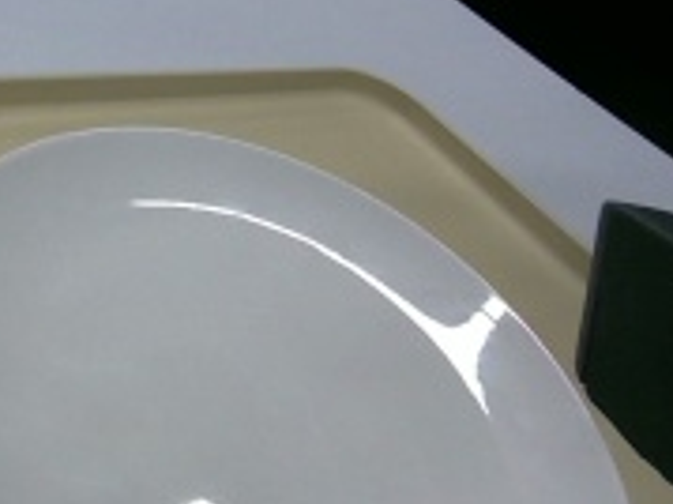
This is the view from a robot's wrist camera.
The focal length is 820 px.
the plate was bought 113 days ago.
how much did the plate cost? can't tell from a photo
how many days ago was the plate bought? the plate was bought 113 days ago.
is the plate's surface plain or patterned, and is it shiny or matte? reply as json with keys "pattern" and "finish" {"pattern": "plain", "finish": "shiny"}
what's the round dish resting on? a beige tray
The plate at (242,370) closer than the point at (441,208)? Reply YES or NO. YES
